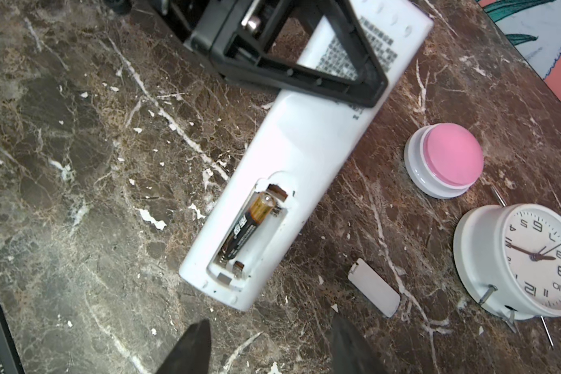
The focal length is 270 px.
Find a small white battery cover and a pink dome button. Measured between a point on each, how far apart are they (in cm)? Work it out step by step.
Small white battery cover: at (363, 276), depth ~ 28.0 cm
Pink dome button: at (452, 151), depth ~ 30.9 cm
Difference across the image ~ 16.6 cm
Depth difference = 30.9 - 28.0 = 2.9 cm
Straight-line distance = sqrt(difference across the image**2 + depth difference**2) = sqrt(16.6**2 + 2.9**2) = 16.9 cm
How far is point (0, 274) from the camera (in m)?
0.241
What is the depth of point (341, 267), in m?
0.288
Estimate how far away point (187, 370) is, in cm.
6.9
